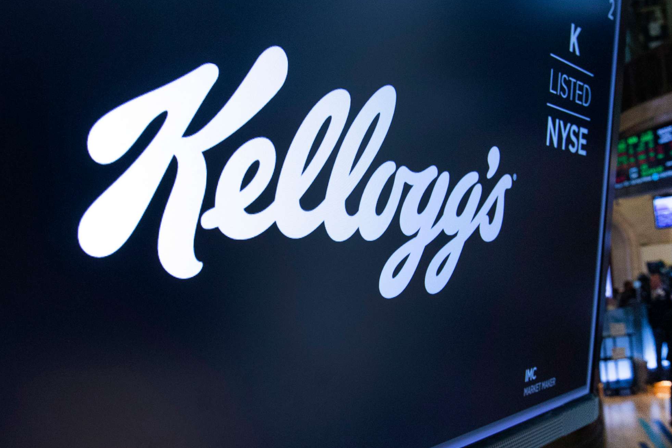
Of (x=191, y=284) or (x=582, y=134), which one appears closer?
(x=191, y=284)

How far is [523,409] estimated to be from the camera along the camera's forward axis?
1.52m

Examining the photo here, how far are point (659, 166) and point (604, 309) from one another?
7.14 meters

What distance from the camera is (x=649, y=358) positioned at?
9.21m

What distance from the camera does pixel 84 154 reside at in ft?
2.34

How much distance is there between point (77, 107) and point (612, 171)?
1614 millimetres

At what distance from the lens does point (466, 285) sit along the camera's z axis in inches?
51.9

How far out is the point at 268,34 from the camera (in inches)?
35.6

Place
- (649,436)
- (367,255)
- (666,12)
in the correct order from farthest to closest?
(666,12)
(649,436)
(367,255)

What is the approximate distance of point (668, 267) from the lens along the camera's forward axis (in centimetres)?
1192

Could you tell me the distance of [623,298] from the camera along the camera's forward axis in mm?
9931

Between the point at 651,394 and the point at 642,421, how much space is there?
1868 mm

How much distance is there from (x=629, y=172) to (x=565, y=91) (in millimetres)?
7801

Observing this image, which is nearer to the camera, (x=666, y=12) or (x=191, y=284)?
(x=191, y=284)

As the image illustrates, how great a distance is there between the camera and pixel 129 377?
75cm

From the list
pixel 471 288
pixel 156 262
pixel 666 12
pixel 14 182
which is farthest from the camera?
pixel 666 12

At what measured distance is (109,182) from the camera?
73 centimetres

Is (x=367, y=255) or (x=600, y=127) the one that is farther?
(x=600, y=127)

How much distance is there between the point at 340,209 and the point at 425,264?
0.89 feet

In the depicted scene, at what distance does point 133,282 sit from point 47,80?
246 mm

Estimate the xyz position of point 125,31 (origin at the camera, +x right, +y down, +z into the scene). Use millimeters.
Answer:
(-249, -228, 755)

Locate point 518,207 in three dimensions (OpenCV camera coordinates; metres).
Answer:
(0.43, -0.04, 1.47)

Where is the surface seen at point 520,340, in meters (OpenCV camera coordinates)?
(0.44, 0.28, 1.48)
